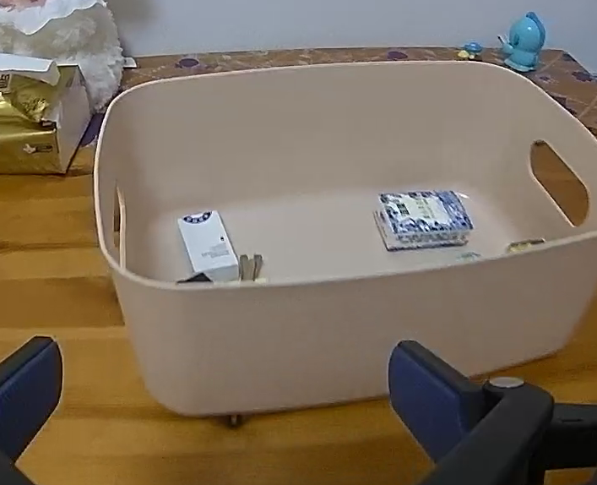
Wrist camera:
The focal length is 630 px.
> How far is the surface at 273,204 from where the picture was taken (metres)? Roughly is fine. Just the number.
0.47
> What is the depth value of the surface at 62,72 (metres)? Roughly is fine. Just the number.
0.52
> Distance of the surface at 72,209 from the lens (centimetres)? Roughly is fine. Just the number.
48
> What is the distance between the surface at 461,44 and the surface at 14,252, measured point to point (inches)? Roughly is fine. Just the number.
23
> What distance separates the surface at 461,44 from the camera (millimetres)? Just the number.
750
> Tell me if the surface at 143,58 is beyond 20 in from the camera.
yes
